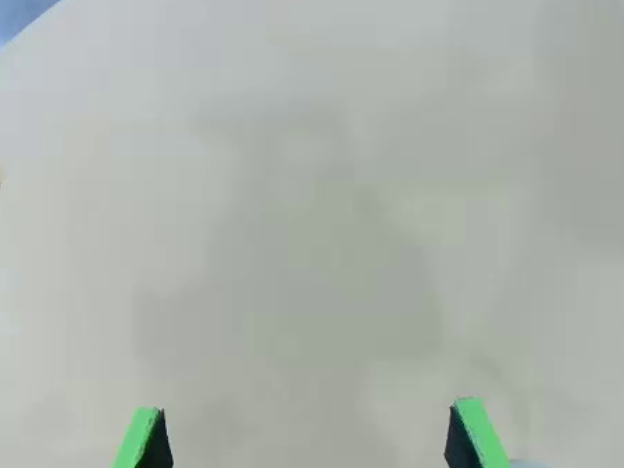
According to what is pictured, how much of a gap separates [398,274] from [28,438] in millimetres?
238

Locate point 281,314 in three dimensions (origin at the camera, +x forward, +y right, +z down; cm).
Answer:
(25.4, -1.6, 4.1)

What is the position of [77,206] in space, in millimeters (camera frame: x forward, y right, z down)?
(279, -140, -19)

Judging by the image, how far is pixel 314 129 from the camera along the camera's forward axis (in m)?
0.273

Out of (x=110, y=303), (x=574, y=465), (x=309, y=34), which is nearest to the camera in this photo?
(x=574, y=465)

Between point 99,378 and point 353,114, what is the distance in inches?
8.01

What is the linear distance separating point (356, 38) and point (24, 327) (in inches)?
10.34

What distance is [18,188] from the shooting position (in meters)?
0.287

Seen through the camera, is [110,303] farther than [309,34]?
No

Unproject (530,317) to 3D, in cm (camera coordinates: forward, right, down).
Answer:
(24.1, 11.2, 4.1)

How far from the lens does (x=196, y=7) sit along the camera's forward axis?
0.300 meters

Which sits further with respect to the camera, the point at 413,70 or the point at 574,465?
the point at 413,70

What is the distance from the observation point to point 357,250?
10.11 inches

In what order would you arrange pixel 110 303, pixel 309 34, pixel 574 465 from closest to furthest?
pixel 574 465 < pixel 110 303 < pixel 309 34

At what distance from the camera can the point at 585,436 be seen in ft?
0.736

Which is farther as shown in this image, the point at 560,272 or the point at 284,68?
the point at 284,68

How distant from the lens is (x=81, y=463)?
0.248m

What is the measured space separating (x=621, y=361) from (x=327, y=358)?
16.1 cm

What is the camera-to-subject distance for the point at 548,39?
27.1cm

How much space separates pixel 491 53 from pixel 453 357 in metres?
0.175

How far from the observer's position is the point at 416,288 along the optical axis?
250 millimetres

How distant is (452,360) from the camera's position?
241 mm

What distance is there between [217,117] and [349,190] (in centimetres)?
8.7
